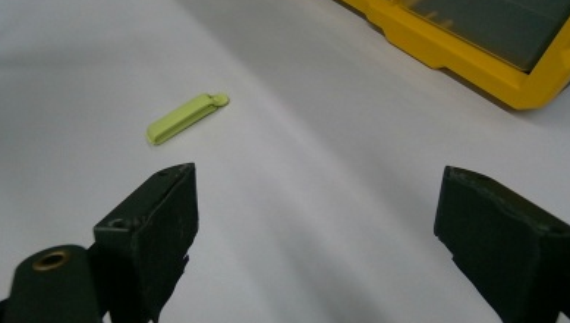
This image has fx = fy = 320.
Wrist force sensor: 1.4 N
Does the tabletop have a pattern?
No, it looks plain, with only soft bands of light and shadow across it.
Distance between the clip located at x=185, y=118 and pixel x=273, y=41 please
4.5 inches
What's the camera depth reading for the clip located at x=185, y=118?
9.3 inches
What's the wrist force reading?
The wrist force sensor reads 1.4 N.
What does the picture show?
Two dark gripper fingers frame a whitish surface with a small light-green clip-like object on it and part of a yellow case with a dark panel at the top right.
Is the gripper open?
Yes, it's open.
